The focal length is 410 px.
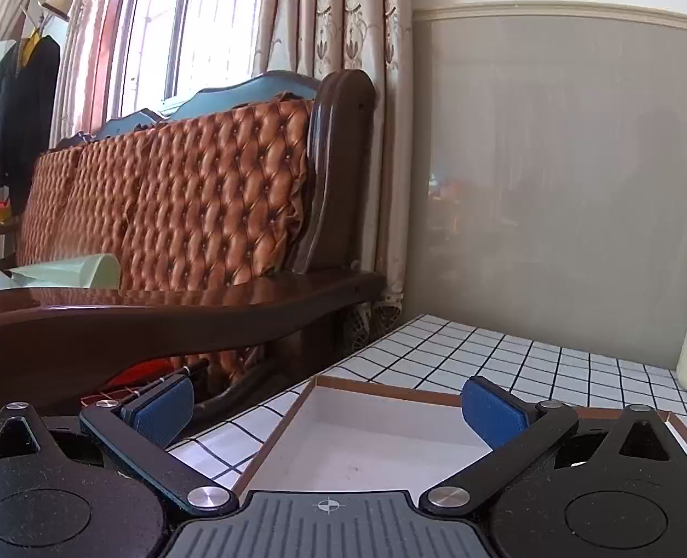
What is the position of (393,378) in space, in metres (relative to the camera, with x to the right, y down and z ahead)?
(0.055, 0.108, 0.434)

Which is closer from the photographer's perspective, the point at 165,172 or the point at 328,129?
the point at 328,129

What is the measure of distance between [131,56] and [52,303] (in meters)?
1.78

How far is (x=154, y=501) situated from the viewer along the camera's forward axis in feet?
0.18

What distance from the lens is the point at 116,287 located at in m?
0.77

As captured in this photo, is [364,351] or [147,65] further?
[147,65]

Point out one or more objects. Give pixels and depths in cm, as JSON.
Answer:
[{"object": "white tray", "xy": [372, 441], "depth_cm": 31.0}]

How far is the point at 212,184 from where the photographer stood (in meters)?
0.68

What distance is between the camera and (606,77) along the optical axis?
48.4cm

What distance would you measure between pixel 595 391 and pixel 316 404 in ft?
1.10

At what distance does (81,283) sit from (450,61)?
0.83m

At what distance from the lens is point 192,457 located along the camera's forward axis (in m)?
0.27

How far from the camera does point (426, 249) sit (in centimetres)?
70.1

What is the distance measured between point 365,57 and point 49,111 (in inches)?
67.73

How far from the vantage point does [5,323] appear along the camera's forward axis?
200mm

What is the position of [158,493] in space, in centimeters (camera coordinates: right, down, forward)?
(-3.2, 3.8, 6.0)

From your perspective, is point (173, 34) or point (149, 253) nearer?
point (149, 253)

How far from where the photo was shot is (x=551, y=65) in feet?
1.74
